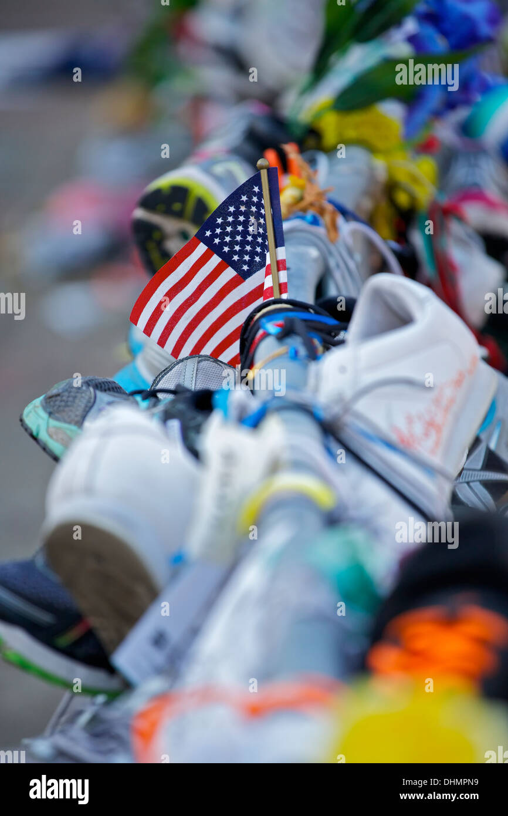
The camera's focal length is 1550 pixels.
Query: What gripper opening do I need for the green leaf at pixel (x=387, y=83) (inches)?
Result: Close to 1.7 inches.
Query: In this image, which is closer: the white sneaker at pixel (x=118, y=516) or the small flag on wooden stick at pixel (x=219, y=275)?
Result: The white sneaker, I think.
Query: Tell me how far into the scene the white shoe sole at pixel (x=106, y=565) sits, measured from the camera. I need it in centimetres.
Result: It's roughly 92.9 centimetres from the lens.
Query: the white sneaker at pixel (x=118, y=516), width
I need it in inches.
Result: Probably around 3.3 inches.
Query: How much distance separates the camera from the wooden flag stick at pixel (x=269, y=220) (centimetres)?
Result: It's roughly 115.1 centimetres from the lens.
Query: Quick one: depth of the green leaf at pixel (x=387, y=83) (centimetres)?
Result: Roughly 169.2 centimetres from the viewpoint.
